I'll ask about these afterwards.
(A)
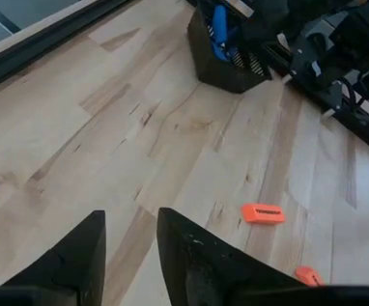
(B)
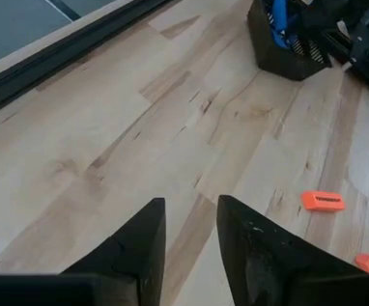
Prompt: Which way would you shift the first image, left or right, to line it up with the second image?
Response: Right

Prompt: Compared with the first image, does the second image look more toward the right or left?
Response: Left

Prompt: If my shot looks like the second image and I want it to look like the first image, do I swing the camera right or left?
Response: Right

